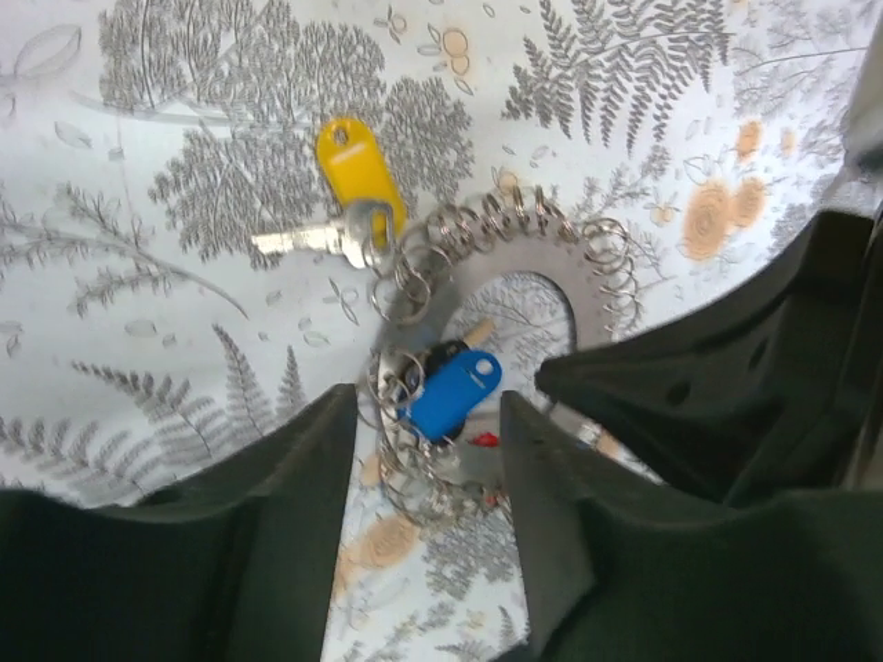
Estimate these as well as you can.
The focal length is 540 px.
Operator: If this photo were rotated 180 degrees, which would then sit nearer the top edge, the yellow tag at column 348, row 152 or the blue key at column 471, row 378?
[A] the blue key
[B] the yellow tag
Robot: A
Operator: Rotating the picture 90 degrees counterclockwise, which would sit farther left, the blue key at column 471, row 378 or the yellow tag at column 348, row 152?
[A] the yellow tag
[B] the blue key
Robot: A
